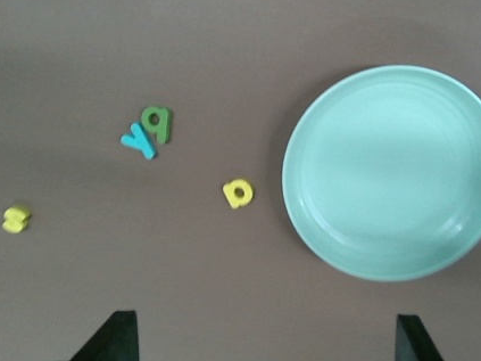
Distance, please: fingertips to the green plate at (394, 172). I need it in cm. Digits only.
26.9
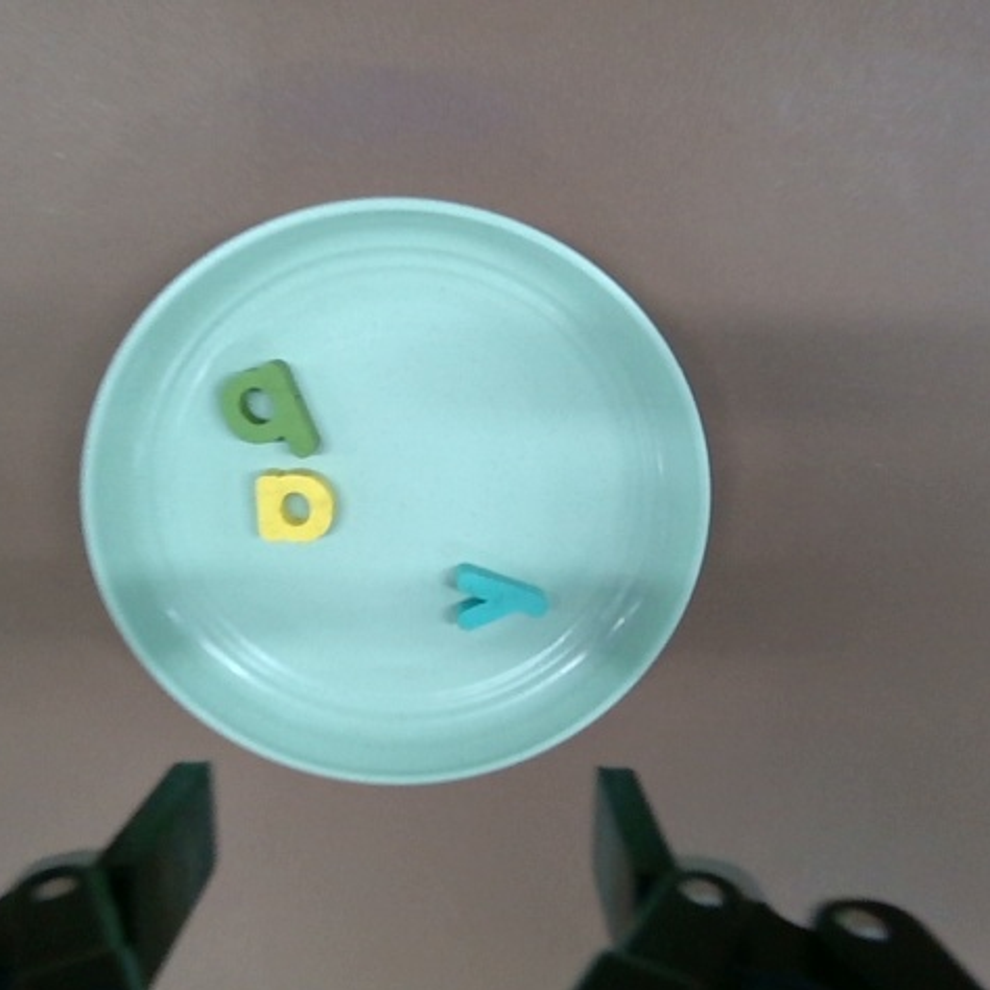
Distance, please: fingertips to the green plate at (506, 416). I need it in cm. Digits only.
13.8
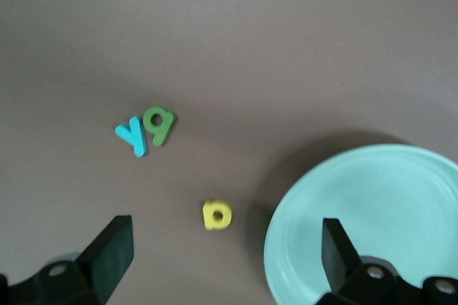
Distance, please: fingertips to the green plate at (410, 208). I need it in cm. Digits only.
19.7
